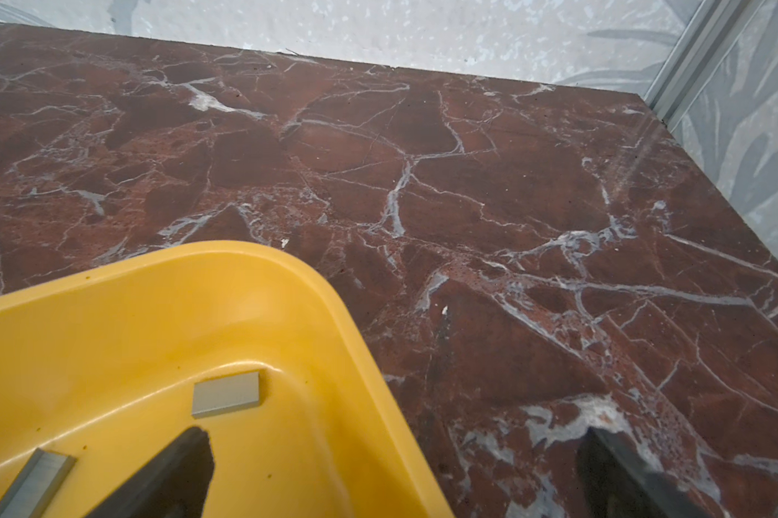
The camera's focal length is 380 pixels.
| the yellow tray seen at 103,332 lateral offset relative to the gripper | 101 mm left. |
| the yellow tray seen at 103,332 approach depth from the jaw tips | 44 mm. |
